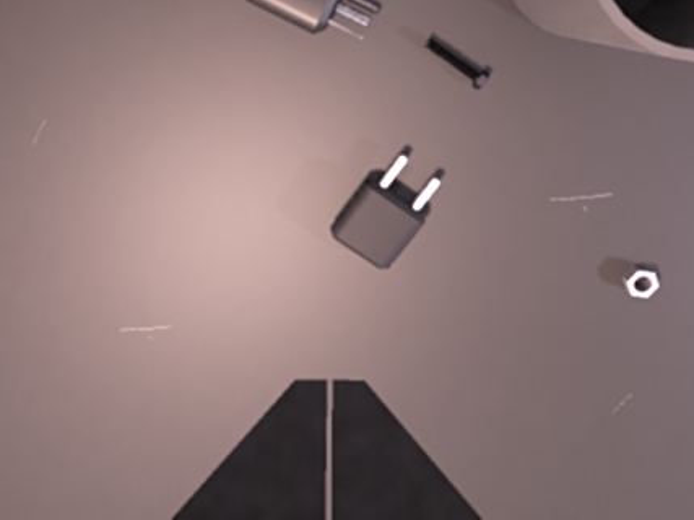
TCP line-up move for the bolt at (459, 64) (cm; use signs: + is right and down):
6, -4
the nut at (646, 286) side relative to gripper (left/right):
right
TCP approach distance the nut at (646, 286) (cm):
20
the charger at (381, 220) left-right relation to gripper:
right
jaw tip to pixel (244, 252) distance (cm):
23
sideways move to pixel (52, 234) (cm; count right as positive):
-15
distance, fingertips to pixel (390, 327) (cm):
24
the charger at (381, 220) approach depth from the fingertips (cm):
20
